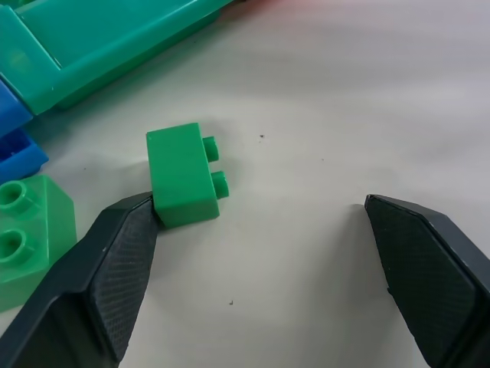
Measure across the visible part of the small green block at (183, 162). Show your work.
Actual size ≈ 3.2 cm
Endpoints: (176, 127), (196, 220)
Size in pixels = √((196 - 176)² + (220 - 127)²) = 95 px
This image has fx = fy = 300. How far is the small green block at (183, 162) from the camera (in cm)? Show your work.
Distance from the camera = focal length · actual size / size in pixels = 300 · 3.2 / 95 = 10.1 cm
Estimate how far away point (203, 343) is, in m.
0.086
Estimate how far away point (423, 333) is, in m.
0.069
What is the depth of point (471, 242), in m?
0.065
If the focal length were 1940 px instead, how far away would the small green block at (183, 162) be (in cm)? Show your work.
Distance from the camera = focal length · actual size / size in pixels = 1940 · 3.2 / 95 = 65.3 cm
